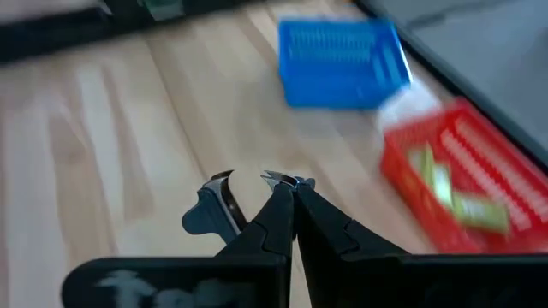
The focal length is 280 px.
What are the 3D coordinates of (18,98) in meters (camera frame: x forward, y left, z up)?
(0.339, 0.312, 0.068)

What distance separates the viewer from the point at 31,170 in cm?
29.3

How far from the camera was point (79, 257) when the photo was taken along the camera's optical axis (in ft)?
0.830

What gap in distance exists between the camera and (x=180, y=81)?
1.214 ft

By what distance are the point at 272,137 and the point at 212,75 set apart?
12.8 centimetres

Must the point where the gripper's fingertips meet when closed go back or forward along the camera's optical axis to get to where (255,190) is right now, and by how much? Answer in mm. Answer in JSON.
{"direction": "forward", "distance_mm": 189}

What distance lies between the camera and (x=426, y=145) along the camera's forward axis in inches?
13.03

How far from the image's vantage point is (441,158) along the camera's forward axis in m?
0.329

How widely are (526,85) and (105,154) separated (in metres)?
2.154

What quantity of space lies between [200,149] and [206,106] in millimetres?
63

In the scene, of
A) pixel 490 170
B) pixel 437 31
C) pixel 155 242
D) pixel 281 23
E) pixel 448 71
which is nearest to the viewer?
pixel 155 242

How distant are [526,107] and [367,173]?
1796 mm

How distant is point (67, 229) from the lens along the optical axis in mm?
265

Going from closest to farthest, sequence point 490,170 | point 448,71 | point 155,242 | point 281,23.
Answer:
point 155,242 < point 490,170 < point 281,23 < point 448,71

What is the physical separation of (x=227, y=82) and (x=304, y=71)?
108 millimetres

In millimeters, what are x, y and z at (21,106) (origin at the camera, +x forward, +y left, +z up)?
(333, 304, 58)

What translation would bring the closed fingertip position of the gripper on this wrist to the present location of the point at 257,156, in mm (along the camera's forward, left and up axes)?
(210, 28, 16)

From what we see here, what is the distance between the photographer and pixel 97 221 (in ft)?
0.887

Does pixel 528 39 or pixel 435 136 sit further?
pixel 528 39

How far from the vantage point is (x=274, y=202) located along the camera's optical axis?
3.45 inches

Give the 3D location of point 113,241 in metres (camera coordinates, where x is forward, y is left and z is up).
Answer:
(0.262, 0.151, -0.083)

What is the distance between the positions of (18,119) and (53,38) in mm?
125

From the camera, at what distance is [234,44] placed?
413 millimetres

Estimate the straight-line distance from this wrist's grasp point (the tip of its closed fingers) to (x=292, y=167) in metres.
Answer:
0.206

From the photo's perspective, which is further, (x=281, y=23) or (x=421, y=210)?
(x=281, y=23)

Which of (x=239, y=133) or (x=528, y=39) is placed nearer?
(x=239, y=133)

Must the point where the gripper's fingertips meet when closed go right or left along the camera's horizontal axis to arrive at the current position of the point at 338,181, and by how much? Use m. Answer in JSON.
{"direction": "right", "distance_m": 0.062}
